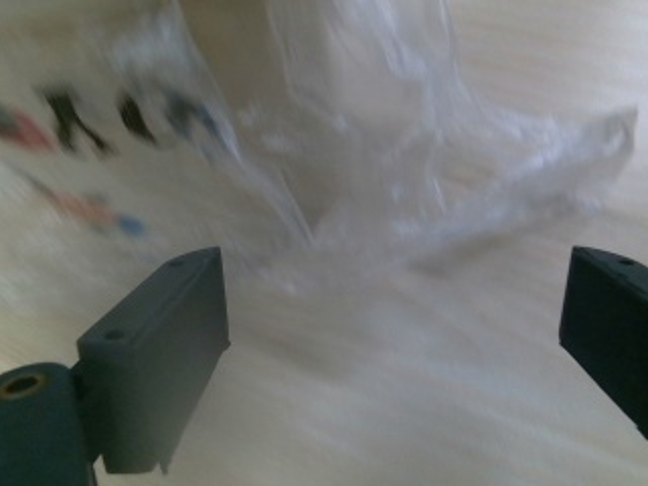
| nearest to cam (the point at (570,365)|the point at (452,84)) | the point at (570,365) |
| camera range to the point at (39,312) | 20.0 centimeters |
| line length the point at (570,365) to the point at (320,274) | 10.5 centimeters |
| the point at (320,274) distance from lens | 19.3 centimeters |
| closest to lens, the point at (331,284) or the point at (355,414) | the point at (355,414) |
